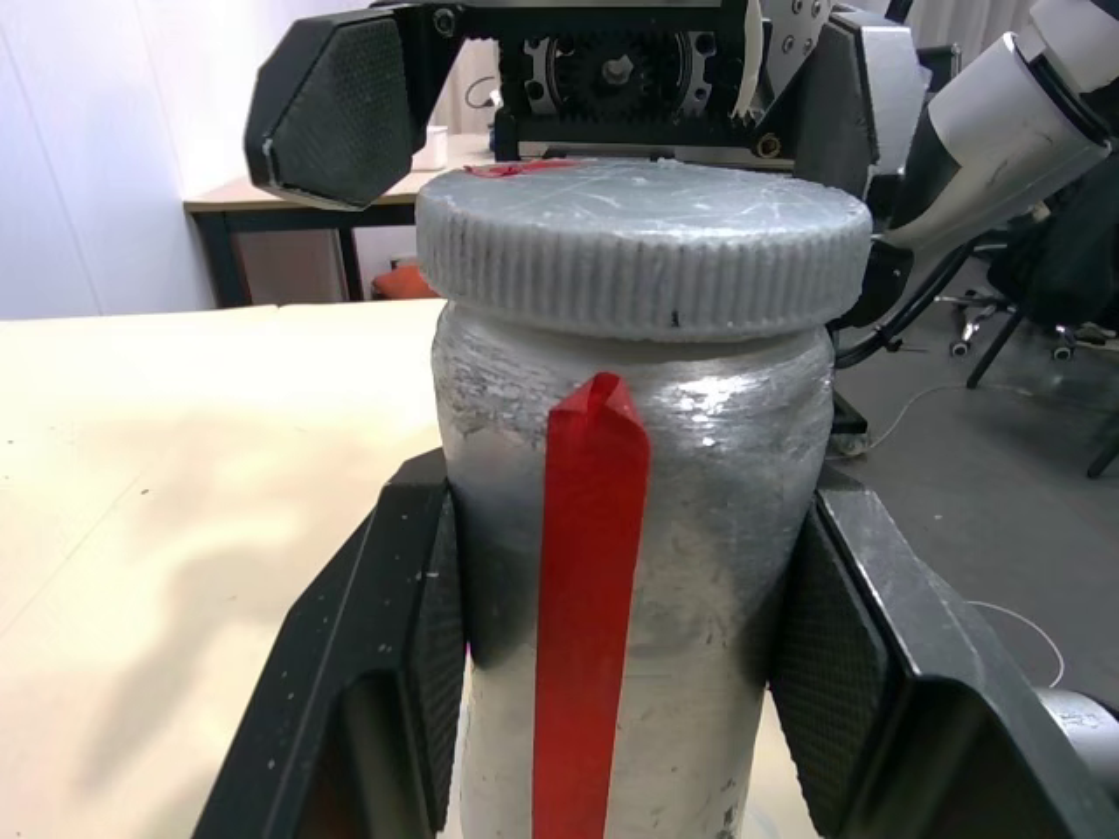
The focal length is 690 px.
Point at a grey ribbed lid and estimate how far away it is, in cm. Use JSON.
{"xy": [623, 249], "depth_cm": 5.7}
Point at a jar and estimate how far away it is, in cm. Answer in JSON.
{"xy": [689, 280], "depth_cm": 5.8}
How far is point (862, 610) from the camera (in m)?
0.06
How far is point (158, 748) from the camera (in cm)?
26.6
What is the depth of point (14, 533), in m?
0.39
